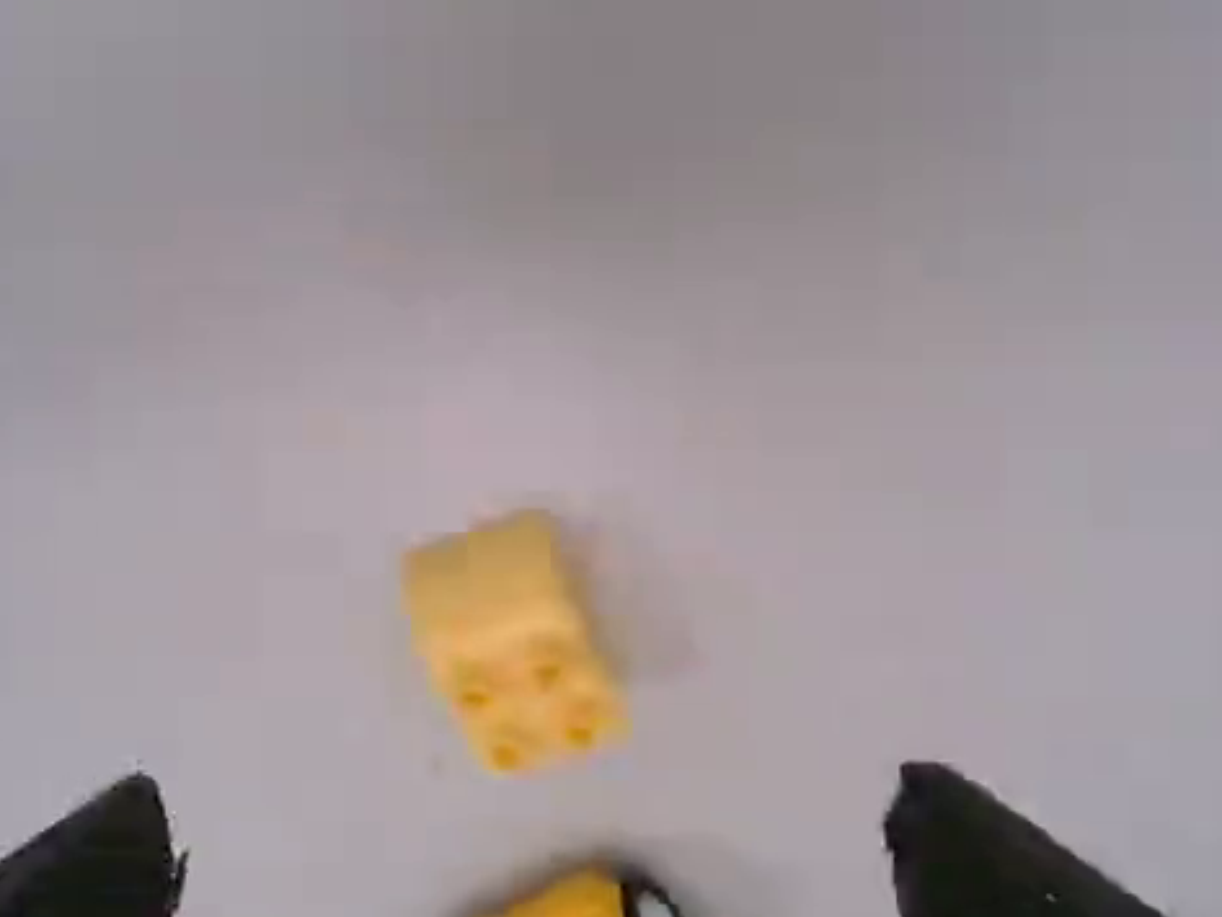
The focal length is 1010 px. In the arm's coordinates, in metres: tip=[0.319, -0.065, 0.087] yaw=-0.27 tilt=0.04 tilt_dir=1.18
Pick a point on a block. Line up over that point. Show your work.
Block: pixel (515, 644)
Spot straight below the gripper: (531, 399)
Error right in the image ≈ -0.003 m
Error up in the image ≈ -0.044 m
Image right, in the arm's axes = (cos(yaw), sin(yaw)) = (cos(-0.27), sin(-0.27)) = (0.964, -0.267)
Image up, in the arm's axes = (-sin(yaw), cos(yaw)) = (0.267, 0.964)
Move = error right × image right + error up × image up = -0.003 × (0.964, -0.267) + (-0.044) × (0.267, 0.964) = (-0.015, -0.042) m
Target = tip + move = (0.319, -0.065) + (-0.015, -0.042) = (0.304, -0.107) m
Length of the move = √((-0.015)² + (-0.042)²) = 0.045 m
Already lined up (within 0.02 m)? 0.045 ≥ 0.02, so no
